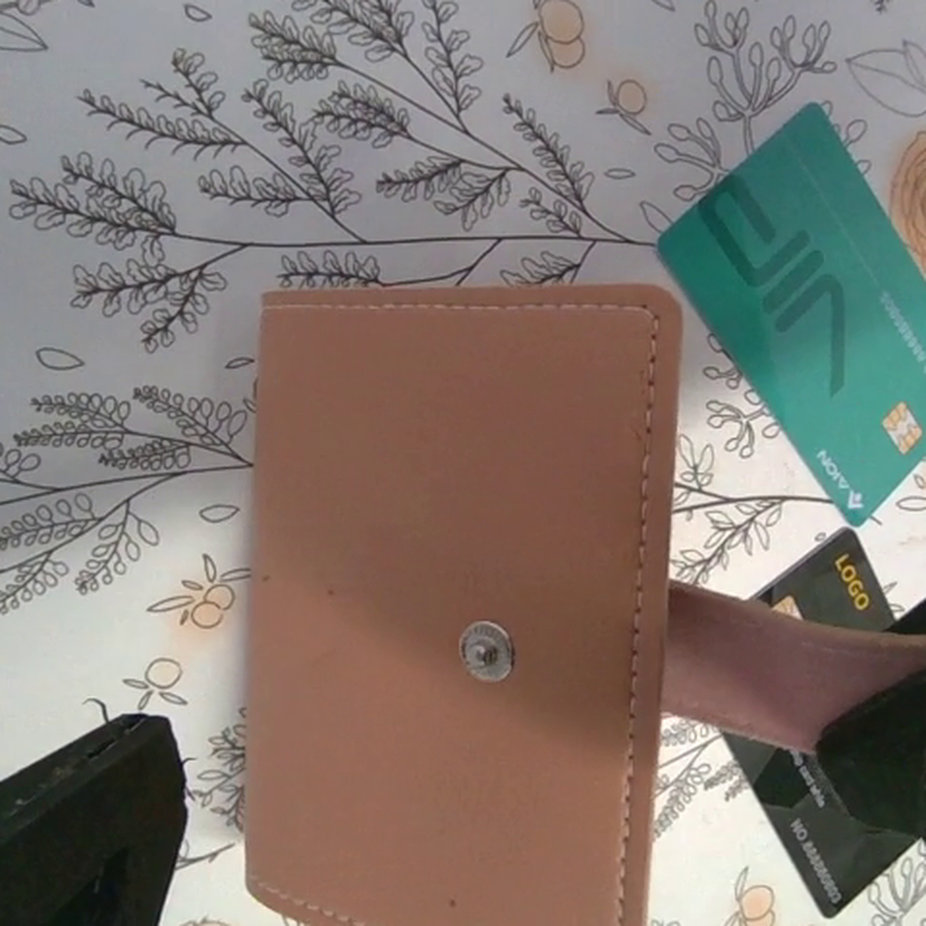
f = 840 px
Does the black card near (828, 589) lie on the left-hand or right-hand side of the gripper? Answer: right
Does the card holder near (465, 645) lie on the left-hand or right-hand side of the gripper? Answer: left
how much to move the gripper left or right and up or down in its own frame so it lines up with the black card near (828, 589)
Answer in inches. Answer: 2.6 right, then 1.6 down
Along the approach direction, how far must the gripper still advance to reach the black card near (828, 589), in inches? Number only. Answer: 3.8
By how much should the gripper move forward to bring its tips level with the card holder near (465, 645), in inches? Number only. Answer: 1.1
